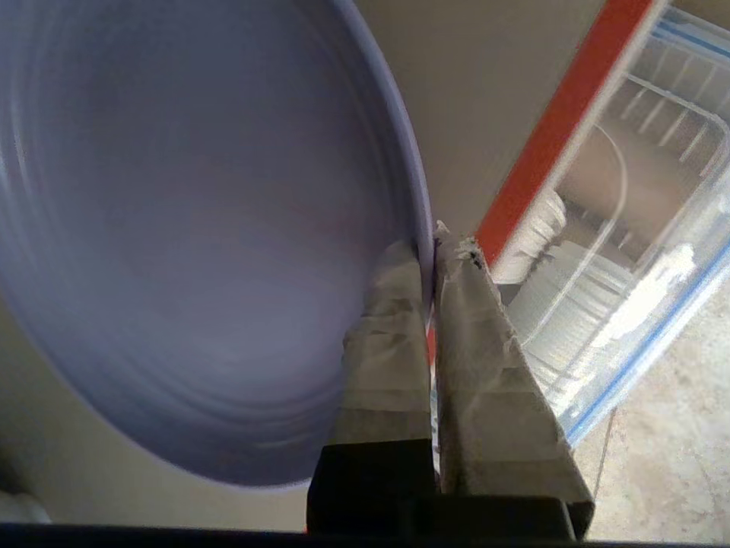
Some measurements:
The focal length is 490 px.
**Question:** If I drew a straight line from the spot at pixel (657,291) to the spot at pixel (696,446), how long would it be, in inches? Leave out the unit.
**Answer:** 16

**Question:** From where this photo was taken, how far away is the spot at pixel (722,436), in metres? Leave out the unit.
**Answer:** 0.55

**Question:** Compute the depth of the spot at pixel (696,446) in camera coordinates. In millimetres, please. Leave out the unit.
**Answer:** 570

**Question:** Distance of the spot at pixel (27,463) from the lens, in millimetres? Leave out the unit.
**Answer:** 344

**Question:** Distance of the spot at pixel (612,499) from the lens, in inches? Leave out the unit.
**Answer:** 25

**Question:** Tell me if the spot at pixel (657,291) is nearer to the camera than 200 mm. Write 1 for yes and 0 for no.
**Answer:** 0

